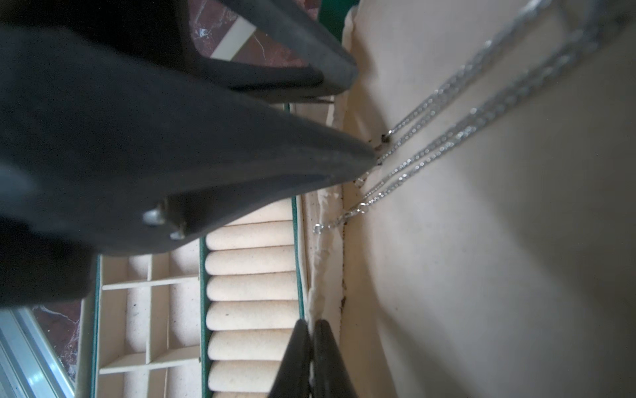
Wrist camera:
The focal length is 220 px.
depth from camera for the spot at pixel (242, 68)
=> 3.5 inches
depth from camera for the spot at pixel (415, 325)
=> 3.5 inches
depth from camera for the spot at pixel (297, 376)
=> 2.5 inches
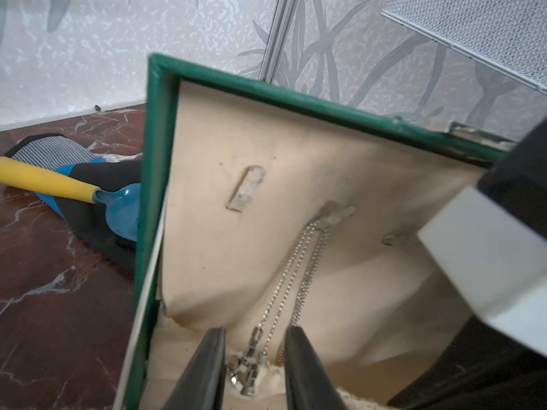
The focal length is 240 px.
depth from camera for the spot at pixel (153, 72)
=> 2.7 inches
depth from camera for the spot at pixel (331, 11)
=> 21.2 inches
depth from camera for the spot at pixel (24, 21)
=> 10.4 inches
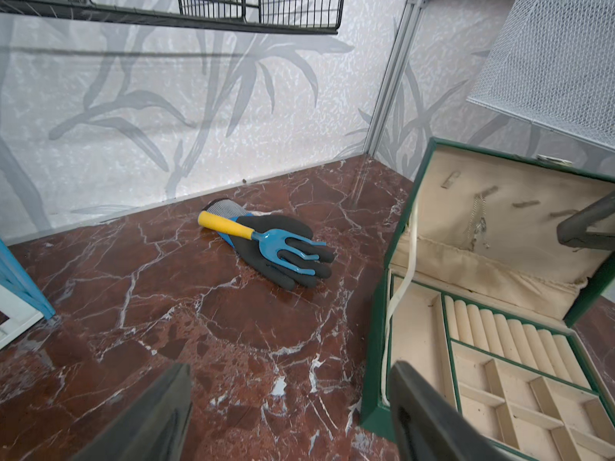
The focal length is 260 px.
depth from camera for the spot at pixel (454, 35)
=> 24.0 inches
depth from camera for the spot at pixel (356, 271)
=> 17.2 inches
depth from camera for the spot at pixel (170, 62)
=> 15.7 inches
